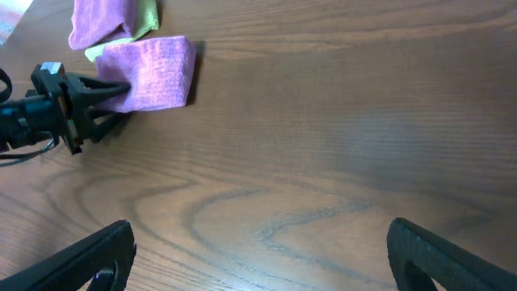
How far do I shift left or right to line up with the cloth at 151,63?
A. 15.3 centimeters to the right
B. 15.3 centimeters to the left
B.
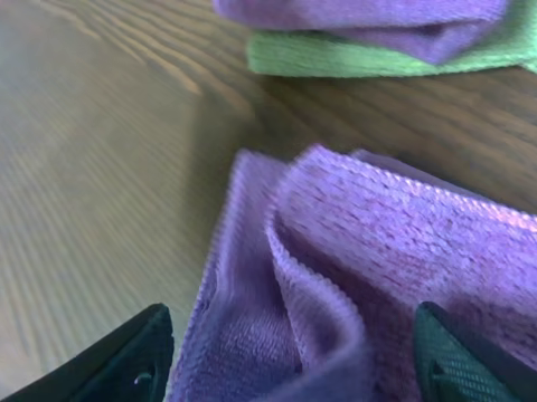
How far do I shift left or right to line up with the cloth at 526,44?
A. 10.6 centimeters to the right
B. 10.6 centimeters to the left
A.
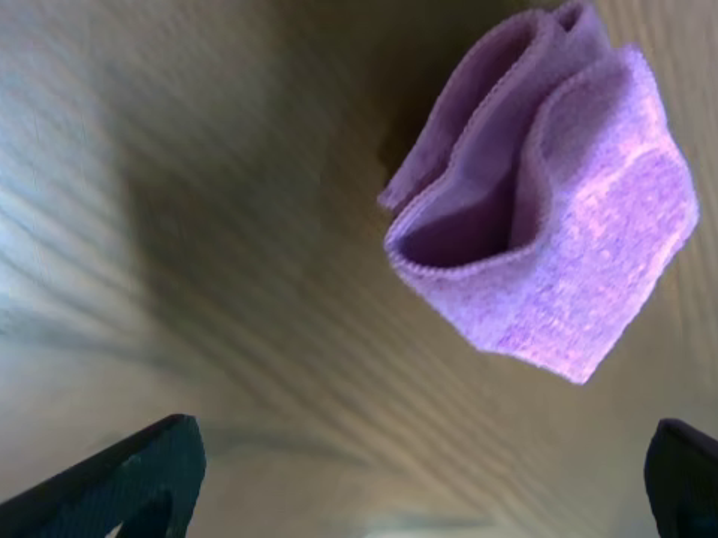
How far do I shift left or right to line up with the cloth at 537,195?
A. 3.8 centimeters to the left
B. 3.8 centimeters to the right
B.
